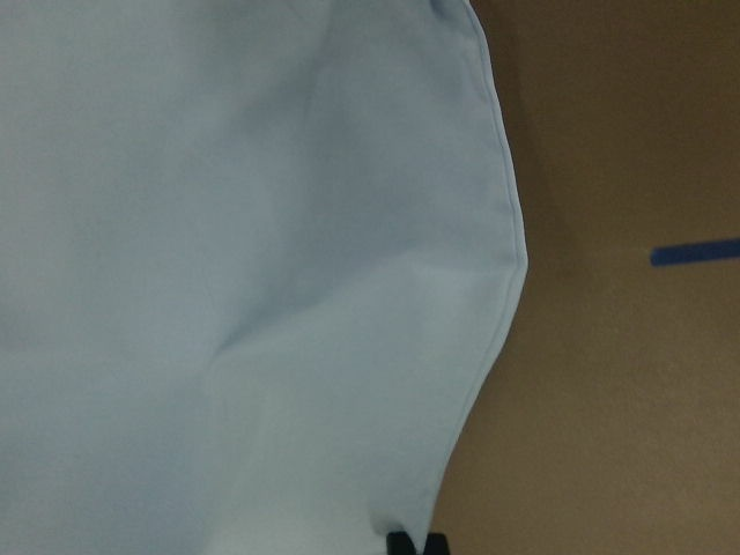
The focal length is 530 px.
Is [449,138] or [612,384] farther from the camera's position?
[612,384]

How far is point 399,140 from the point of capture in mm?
273

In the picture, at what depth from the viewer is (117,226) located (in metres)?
0.29

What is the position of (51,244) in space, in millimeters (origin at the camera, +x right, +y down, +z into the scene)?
(-171, -17, 285)

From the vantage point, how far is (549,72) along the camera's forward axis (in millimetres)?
266

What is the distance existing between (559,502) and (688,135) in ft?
0.70

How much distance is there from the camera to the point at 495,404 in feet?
1.02

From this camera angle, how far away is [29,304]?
0.28m

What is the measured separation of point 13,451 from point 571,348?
30.4 cm

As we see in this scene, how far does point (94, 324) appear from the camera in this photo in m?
0.28

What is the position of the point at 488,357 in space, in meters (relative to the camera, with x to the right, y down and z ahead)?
(0.057, 0.040, 0.260)

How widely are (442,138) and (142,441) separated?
22.3 cm

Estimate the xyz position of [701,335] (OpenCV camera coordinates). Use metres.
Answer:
(0.171, 0.031, 0.277)

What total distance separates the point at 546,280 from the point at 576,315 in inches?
0.98

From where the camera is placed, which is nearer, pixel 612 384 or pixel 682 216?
pixel 682 216

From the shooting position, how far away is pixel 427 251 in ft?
0.86

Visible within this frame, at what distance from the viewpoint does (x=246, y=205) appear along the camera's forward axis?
284mm

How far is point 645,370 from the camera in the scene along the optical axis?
0.29m

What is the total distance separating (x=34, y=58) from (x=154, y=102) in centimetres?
6.6

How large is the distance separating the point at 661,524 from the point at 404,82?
11.19 inches
